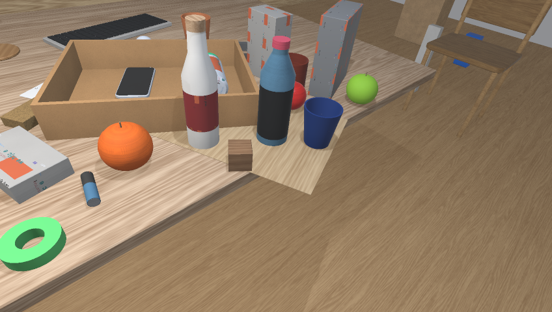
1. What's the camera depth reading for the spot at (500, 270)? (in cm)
~124.4 centimetres
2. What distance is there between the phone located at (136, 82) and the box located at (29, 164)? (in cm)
~32.1 centimetres
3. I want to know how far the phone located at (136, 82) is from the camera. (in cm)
~73.8 centimetres
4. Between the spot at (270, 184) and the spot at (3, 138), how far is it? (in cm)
~107.5 centimetres
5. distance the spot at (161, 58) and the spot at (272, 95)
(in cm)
~42.3 centimetres
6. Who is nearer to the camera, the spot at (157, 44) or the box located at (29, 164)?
The box located at (29, 164)
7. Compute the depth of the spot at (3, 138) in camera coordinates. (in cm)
~52.1 centimetres
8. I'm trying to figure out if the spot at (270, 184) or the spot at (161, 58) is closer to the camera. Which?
The spot at (161, 58)
